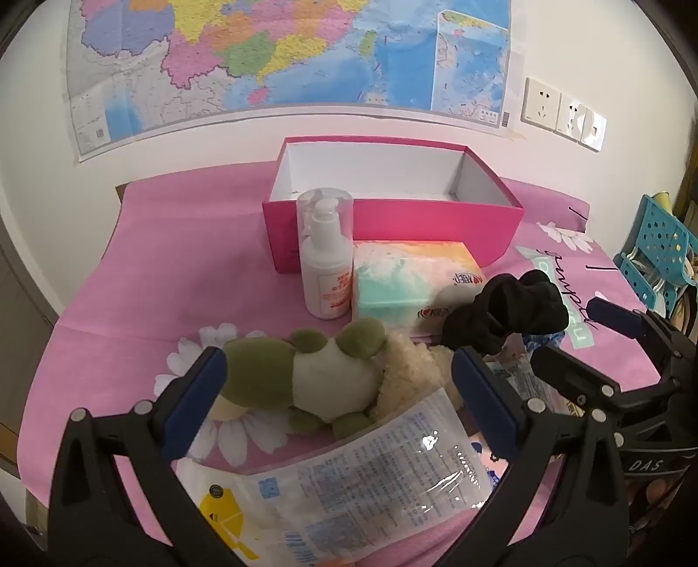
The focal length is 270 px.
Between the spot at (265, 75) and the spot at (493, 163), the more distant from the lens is the spot at (493, 163).
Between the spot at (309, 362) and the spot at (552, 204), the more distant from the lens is the spot at (552, 204).
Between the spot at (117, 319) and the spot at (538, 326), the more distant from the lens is the spot at (117, 319).
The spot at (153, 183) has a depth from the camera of 16 in.
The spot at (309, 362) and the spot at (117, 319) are 10 in apart.
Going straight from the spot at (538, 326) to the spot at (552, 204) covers 18 in.
